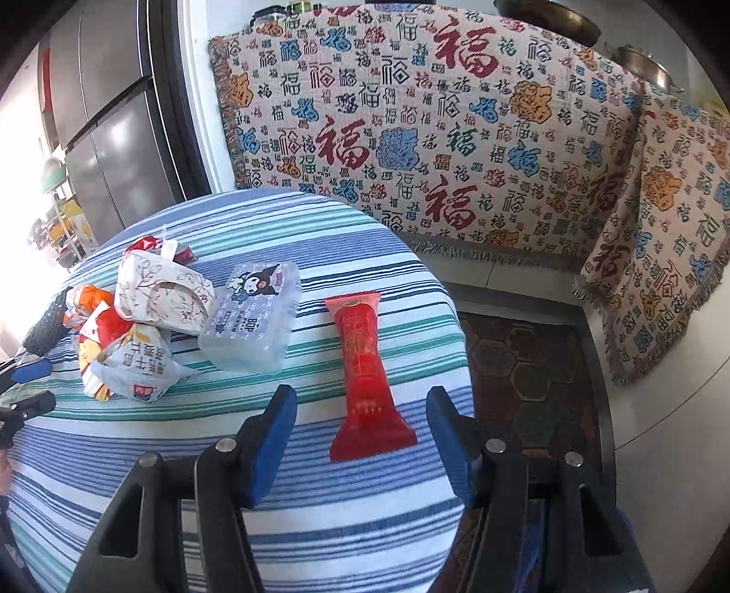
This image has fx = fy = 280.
<question>How much distance separates the camera from the surface at (450,195) in centimetres?</question>
<answer>54.2cm</answer>
<question>Who's farther from the camera here, the surface at (384,539) or the surface at (460,239)?</question>
<answer>the surface at (460,239)</answer>
<question>Along the viewing direction, how far away is the surface at (428,121) in centimetres?</question>
<answer>43.5cm</answer>
<question>The surface at (476,93) is less than 79cm from camera, true?</question>
<answer>yes</answer>
<question>What's the depth to the surface at (542,472) in centimetres?</question>
<answer>6.2cm</answer>
<question>What's the depth to the surface at (521,236) in centimetres?</question>
<answer>55.8cm</answer>
<question>Can you estimate how far the surface at (384,539) is from the surface at (476,93) in centimetres?</question>
<answer>61.1cm</answer>
